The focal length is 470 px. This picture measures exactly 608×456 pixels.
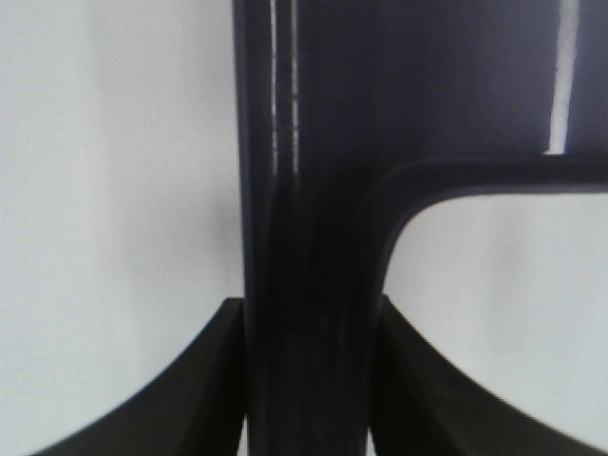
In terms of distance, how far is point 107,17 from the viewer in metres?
0.17

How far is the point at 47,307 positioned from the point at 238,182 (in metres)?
0.09

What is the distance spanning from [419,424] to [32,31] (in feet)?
0.56

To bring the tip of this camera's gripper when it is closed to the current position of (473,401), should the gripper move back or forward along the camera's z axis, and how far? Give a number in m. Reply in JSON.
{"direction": "back", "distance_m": 0.048}

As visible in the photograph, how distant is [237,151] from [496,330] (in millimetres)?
135

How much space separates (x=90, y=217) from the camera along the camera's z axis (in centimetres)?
18.0

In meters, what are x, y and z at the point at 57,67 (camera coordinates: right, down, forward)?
(-0.086, -0.049, 0.167)

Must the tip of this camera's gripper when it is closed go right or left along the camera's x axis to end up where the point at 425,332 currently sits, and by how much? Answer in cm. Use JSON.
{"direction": "right", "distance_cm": 5.3}

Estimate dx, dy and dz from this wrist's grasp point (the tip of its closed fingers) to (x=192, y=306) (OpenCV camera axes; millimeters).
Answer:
(-45, 9, 70)

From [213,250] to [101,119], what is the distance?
0.06 meters

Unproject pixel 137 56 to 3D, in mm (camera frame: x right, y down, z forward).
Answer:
(-59, -54, 169)

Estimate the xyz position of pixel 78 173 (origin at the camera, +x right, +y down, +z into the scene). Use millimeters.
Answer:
(-83, -13, 176)

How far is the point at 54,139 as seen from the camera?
172mm

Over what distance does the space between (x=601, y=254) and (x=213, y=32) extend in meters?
0.18

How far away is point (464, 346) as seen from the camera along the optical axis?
206 millimetres

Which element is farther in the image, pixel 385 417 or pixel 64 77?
pixel 64 77

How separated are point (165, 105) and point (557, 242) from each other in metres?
0.17

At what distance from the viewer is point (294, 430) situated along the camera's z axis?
0.12 m

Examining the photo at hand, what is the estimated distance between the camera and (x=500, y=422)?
67 millimetres

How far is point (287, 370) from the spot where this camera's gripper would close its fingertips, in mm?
11

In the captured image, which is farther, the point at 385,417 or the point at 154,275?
the point at 154,275

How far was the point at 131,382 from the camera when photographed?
0.643 ft

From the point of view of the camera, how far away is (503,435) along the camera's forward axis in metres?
0.06

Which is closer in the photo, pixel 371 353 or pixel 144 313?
pixel 371 353

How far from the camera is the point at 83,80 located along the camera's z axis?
16.9cm
